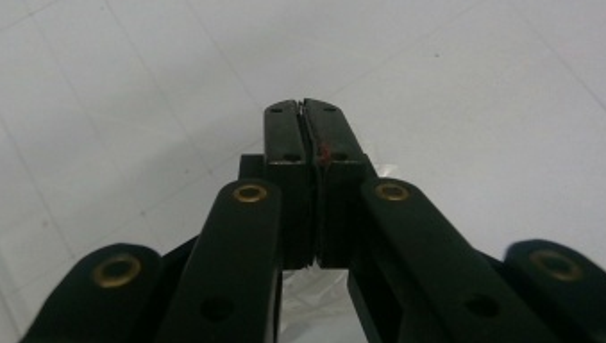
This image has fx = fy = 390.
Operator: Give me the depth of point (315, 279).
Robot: About 14.1 cm.
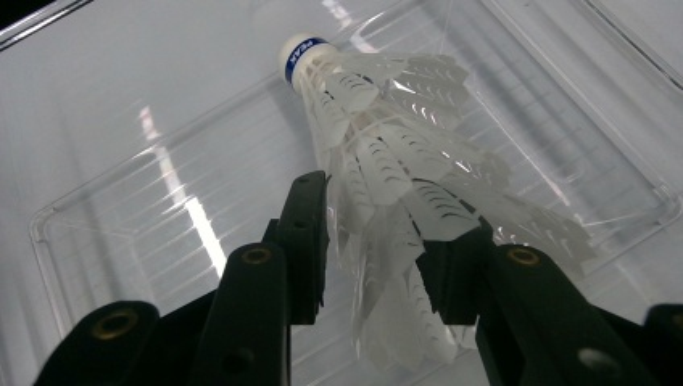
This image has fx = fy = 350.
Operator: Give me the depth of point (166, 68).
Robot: About 19.1 cm.
